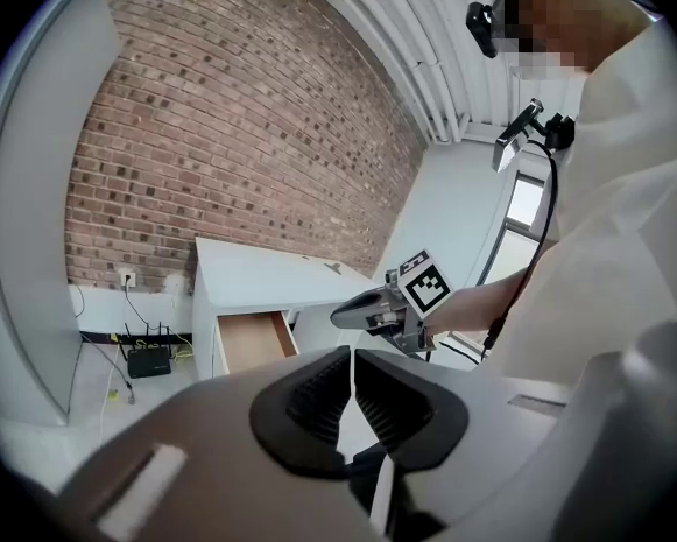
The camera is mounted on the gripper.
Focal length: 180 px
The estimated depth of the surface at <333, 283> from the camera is 108.4 cm.
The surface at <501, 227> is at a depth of 153.5 cm.
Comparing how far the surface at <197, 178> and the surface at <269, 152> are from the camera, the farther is the surface at <269, 152>.
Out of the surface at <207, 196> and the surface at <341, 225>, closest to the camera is the surface at <207, 196>.
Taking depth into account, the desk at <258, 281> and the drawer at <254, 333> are 23.4 cm apart.
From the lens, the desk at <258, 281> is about 71.3 cm away.
